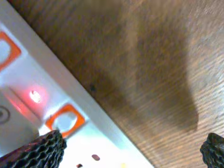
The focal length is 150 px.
**Please state the horizontal and vertical adjustment that aligns the gripper's axis with the glowing red lamp at (34, 97). Give it in cm. Answer in a sentence.**
To point right at the glowing red lamp at (34, 97), I need to shift 5.9 cm left and 2.7 cm up.

**Looking at this photo, what's the depth of the white casing at (102, 135)? Give it in cm. Answer in a sentence.**
In camera coordinates, the white casing at (102, 135) has a depth of 9.9 cm.

**How far left/right must the TCP travel to sit in line with the white casing at (102, 135)? Give it in cm. Answer in a sentence.**
To be in line with the white casing at (102, 135), the fingertips should slide 2.0 cm left.

